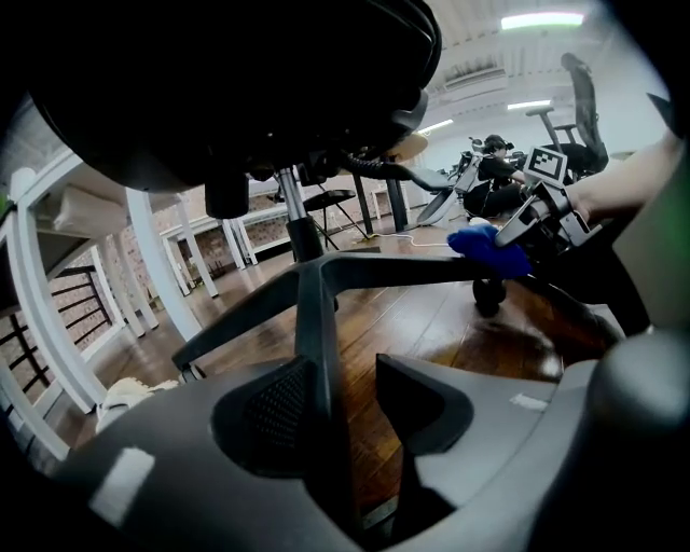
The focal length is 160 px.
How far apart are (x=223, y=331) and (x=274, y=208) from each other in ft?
7.361

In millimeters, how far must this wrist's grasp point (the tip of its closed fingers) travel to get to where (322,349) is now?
32

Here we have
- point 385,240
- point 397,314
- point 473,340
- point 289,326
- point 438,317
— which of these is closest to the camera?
point 473,340

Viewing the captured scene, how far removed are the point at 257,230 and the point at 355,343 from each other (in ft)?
8.785

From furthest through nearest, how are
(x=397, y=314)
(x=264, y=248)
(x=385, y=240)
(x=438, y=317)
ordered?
(x=264, y=248)
(x=385, y=240)
(x=397, y=314)
(x=438, y=317)

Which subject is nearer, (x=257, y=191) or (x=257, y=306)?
(x=257, y=306)

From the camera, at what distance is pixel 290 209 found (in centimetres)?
25.3

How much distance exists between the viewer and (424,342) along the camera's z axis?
0.252m

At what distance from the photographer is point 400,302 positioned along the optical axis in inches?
15.17

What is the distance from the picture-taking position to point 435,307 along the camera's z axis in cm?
32.6

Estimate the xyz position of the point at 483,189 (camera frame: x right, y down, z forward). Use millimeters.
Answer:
(1150, -713, 1009)

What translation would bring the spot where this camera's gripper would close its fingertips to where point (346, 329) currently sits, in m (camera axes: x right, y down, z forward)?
(-0.005, 0.066, 0.233)

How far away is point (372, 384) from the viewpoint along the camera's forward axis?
20.8cm

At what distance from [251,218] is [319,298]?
2238 millimetres

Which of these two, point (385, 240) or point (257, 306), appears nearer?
point (257, 306)

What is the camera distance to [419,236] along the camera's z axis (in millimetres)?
1000

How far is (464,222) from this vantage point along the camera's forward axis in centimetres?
111.3

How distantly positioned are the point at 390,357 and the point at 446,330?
9.12 inches

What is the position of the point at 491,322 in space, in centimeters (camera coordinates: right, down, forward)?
(26.7, 8.8, 23.1)

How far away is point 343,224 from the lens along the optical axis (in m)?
3.471

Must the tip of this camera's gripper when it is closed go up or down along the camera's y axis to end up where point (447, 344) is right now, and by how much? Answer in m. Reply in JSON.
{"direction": "down", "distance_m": 0.063}

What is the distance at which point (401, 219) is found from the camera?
4.361 ft

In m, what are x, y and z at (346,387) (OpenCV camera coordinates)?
(0.002, 0.168, 0.213)

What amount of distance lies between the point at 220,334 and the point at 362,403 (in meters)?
0.273

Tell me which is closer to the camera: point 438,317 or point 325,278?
point 325,278

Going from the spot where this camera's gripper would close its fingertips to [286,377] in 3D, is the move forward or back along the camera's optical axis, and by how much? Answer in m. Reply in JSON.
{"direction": "back", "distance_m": 0.035}

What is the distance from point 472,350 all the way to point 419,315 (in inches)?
5.13
